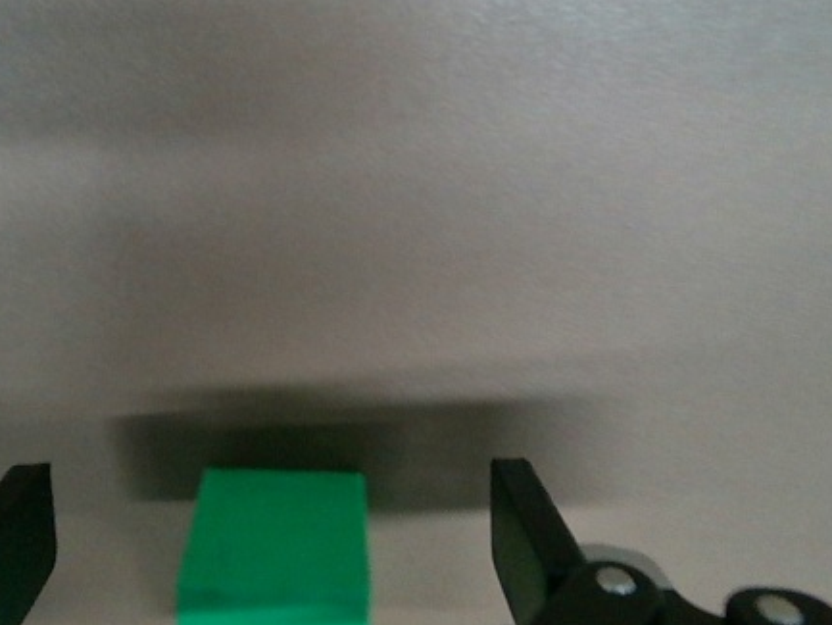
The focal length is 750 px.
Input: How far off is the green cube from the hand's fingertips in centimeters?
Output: Approximately 3.8 centimeters.
